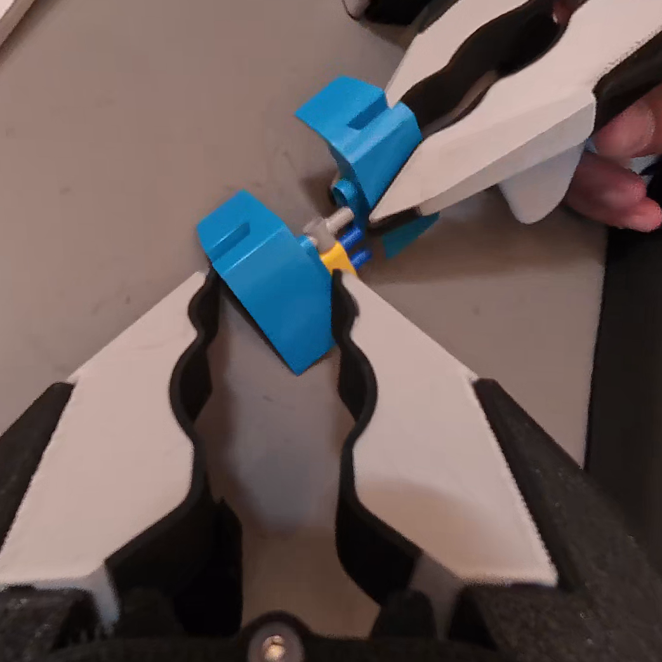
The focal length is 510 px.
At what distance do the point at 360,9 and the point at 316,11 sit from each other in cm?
1.9

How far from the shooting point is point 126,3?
0.527 feet

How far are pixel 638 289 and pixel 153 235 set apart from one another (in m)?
0.21

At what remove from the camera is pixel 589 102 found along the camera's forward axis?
13.8 cm

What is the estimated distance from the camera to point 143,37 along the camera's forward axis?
0.16 metres

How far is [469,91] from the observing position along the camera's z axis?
6.75 inches

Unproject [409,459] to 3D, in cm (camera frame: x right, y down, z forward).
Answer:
(1.1, 1.9, 8.0)

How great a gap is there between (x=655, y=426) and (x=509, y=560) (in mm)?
177

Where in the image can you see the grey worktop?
(134, 43)

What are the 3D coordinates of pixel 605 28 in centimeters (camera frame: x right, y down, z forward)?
(7.3, -8.2, 14.4)

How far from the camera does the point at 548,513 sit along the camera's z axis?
0.07m

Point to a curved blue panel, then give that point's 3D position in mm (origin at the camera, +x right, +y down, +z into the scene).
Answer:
(259, 287), at (-21, -13, 143)

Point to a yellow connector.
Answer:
(336, 257)

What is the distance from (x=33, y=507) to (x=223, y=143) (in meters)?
0.13

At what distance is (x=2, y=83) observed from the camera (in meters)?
0.14

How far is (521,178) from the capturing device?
166 millimetres

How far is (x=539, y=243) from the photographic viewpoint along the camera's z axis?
23.8 centimetres
